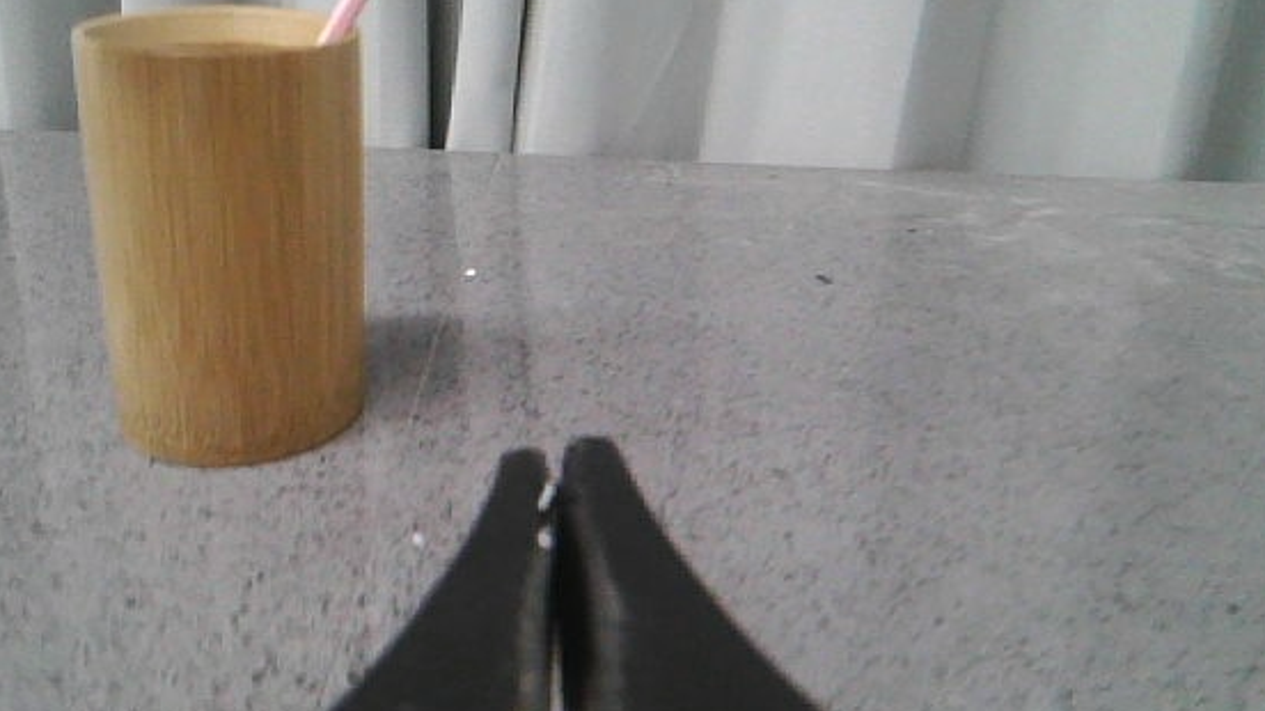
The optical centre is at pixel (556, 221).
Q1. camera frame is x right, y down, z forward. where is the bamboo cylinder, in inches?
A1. (-3.6, -1.1, 12.3)

